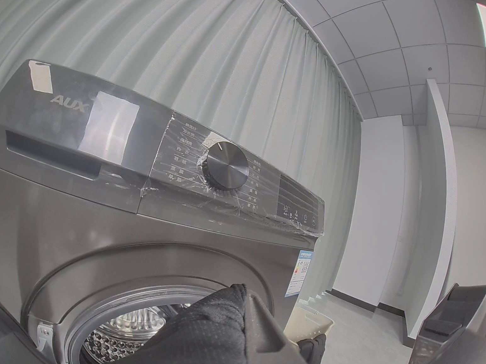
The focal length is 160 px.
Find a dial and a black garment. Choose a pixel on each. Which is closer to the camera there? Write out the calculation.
Dial: at (225, 165), depth ~ 18.8 cm
Black garment: at (310, 346), depth ~ 44.5 cm
Compare the depths: 18.8 < 44.5
Answer: dial
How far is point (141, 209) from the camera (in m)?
0.15
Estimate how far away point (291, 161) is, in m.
1.11
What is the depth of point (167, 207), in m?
0.17
